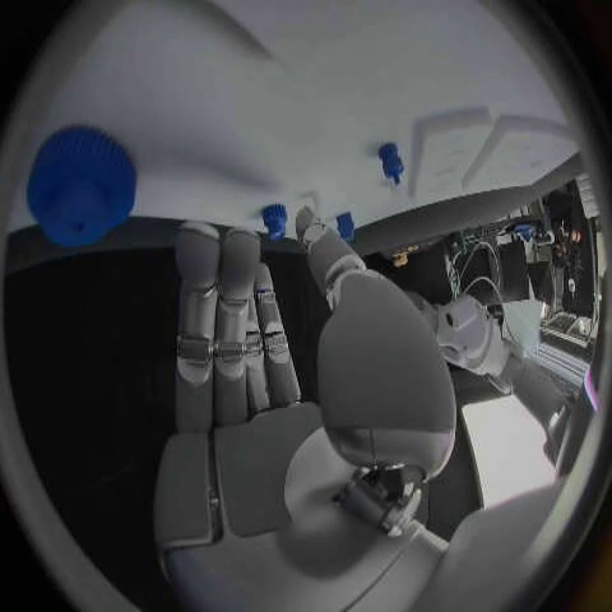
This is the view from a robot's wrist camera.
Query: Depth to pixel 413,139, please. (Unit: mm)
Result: around 76 mm
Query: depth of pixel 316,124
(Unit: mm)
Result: around 67 mm
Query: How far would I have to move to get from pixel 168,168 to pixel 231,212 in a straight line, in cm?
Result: around 6.9 cm
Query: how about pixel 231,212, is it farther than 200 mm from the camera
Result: no
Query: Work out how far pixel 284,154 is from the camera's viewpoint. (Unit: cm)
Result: around 8.5 cm
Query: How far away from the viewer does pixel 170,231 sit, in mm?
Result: around 125 mm
